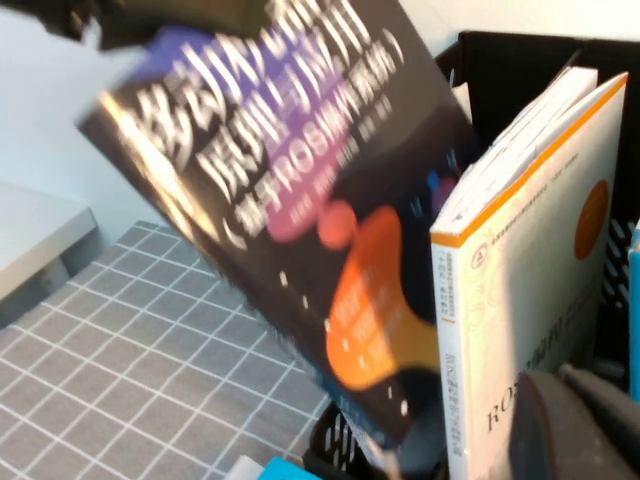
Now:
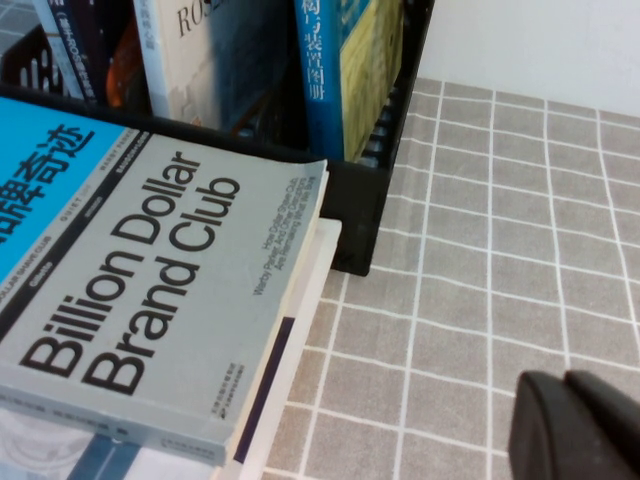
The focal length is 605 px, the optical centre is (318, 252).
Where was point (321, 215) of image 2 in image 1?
out of view
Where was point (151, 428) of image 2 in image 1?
out of view
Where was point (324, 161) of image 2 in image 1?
out of view
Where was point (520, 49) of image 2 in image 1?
out of view
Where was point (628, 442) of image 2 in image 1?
on the gripper
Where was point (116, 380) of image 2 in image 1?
out of view
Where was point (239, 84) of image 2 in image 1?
hidden
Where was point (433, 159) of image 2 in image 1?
out of view
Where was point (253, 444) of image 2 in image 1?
out of view
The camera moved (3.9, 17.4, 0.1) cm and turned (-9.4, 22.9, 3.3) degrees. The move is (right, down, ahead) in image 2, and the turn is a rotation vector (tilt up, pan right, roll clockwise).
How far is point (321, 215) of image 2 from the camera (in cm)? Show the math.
Match in image 1: out of view, so can't triangulate
Depth by eye ≈ 37.5 cm
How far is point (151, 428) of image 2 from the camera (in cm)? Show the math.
Match in image 1: out of view, so can't triangulate
Depth by eye ≈ 24.1 cm
